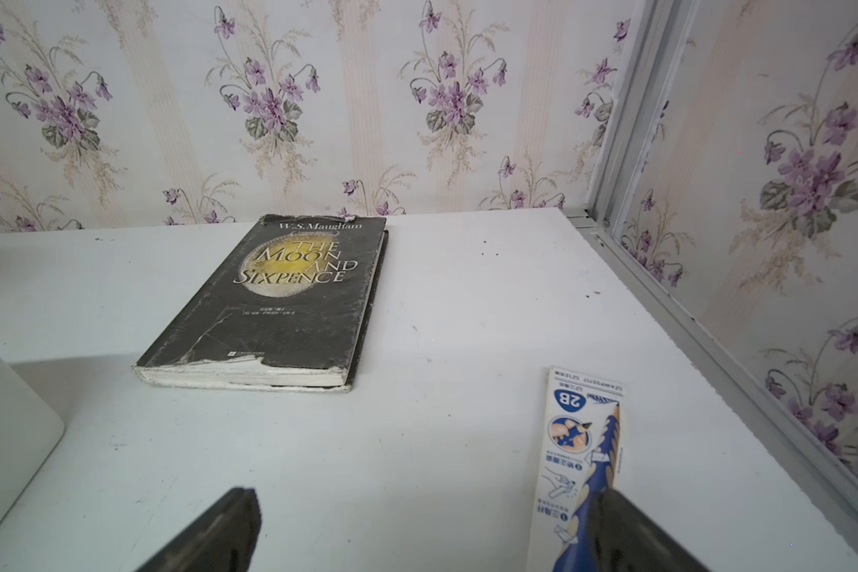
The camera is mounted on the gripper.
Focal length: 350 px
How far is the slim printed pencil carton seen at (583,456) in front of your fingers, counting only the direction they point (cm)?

Roughly 7.3 cm ahead of the tips.

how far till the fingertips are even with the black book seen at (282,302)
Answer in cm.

About 19.5 cm, forward only.

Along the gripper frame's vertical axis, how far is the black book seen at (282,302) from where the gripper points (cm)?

The up/down offset of the black book seen at (282,302) from the tool axis, in the gripper frame, is 3.6 cm down.

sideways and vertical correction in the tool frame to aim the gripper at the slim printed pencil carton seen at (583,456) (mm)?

It's 89 mm right and 63 mm down in the gripper's frame.

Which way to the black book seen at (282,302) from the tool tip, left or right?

Confirmed: left.

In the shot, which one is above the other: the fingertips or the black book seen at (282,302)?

In the shot, the black book seen at (282,302) is above the fingertips.

